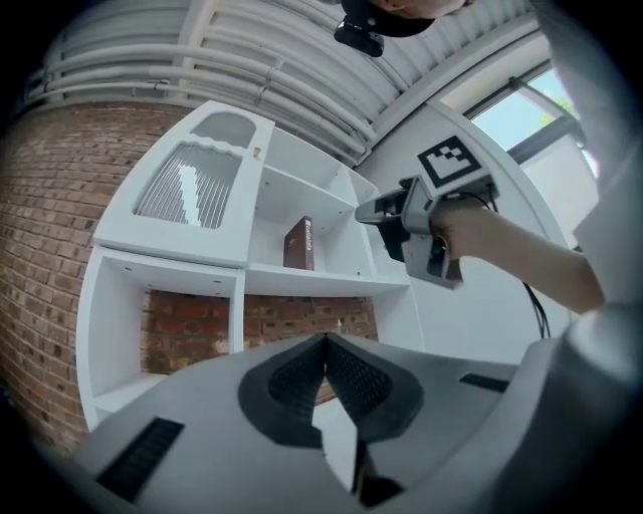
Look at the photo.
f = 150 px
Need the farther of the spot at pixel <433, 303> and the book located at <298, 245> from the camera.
the spot at pixel <433, 303>
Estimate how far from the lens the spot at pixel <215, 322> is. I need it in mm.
418 millimeters
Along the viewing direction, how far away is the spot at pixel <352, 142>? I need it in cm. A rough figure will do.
112 centimeters
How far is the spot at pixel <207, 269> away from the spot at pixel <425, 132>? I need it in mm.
1656 millimeters
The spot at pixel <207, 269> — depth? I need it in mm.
221 millimeters
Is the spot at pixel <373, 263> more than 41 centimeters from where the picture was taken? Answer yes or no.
yes
